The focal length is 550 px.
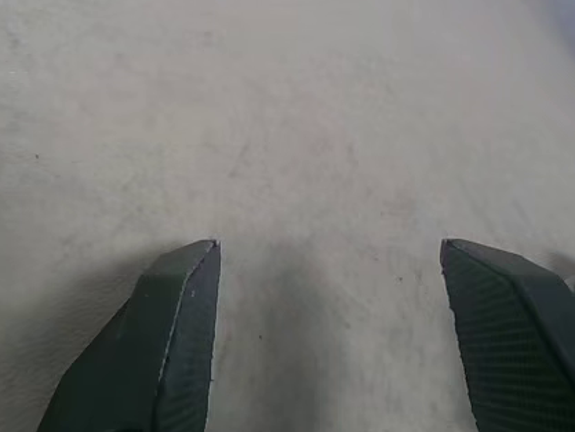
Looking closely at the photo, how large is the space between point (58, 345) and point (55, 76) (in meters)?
0.06

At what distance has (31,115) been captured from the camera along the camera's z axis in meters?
0.10

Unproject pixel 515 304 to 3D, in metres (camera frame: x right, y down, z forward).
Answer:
(0.032, 0.012, 0.076)

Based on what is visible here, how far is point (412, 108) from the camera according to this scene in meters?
0.23

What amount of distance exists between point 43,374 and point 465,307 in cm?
7.4

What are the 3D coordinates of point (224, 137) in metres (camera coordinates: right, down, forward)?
(-0.016, -0.020, 0.139)

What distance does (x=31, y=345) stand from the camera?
8.2 centimetres

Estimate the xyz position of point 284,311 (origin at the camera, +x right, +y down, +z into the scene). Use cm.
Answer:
(-0.1, 2.1, 11.9)

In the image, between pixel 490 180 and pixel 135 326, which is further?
pixel 490 180

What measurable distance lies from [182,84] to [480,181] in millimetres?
148

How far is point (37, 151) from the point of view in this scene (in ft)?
0.34

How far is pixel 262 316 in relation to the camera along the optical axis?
114mm

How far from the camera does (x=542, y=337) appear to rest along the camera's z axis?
68 millimetres

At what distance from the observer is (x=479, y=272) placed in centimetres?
9.3

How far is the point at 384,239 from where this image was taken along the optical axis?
16.1 cm

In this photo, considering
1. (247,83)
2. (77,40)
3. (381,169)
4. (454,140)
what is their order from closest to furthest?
(77,40), (247,83), (381,169), (454,140)

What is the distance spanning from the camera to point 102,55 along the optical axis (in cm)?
12.8

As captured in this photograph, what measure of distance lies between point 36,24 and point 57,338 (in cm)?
7.5

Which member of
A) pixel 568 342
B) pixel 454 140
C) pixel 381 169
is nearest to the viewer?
pixel 568 342

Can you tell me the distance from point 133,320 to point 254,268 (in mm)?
44

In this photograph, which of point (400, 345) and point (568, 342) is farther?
point (400, 345)

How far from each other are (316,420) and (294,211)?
5.3 cm

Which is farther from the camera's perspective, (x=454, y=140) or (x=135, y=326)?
(x=454, y=140)
